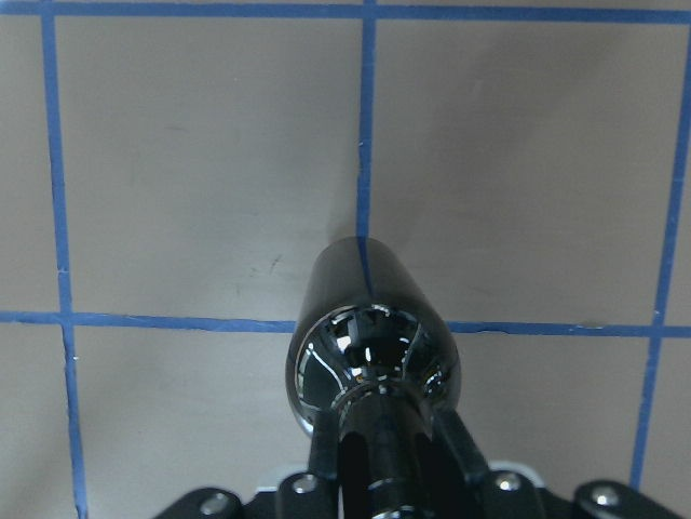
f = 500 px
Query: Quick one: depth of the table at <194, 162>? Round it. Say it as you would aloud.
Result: fifteen inches
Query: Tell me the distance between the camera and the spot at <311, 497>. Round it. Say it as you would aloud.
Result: four inches
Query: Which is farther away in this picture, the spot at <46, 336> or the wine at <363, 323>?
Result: the spot at <46, 336>
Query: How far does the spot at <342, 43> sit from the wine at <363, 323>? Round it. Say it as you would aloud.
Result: ten inches
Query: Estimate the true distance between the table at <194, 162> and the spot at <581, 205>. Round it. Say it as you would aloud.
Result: twelve inches
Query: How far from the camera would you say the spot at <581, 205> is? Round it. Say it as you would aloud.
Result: fifteen inches
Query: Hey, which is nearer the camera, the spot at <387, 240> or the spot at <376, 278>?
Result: the spot at <376, 278>
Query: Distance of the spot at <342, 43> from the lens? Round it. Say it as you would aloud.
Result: fifteen inches
